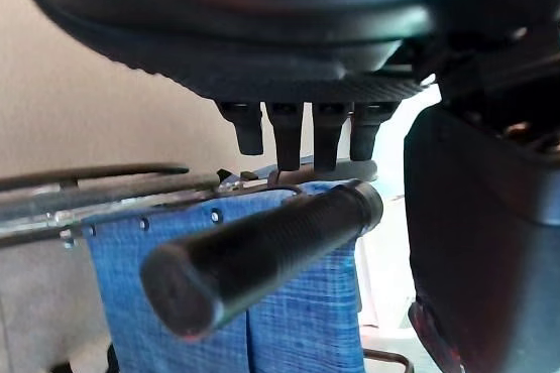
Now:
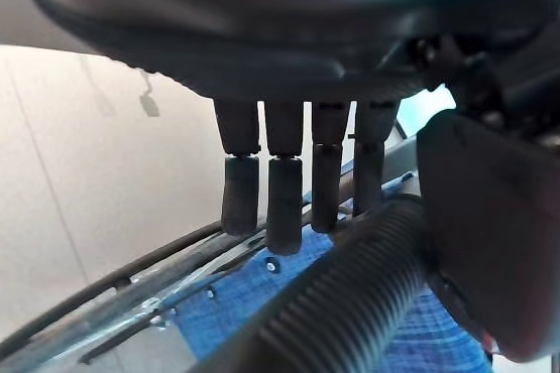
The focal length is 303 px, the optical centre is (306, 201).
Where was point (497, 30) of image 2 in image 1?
on the gripper
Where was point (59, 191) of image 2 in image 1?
out of view
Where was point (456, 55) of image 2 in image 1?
on the gripper
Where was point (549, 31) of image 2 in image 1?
on the gripper
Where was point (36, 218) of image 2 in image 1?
out of view
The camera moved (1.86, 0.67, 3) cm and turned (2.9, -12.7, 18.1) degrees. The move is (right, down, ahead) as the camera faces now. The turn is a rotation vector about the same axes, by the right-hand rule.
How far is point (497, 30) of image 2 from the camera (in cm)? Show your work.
Same point in image 1: it moves with the camera, so can't triangulate
Estimated depth ≈ 5.0 cm
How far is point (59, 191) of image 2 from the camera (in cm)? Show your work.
Same point in image 1: out of view, so can't triangulate
Estimated depth ≈ 64.9 cm
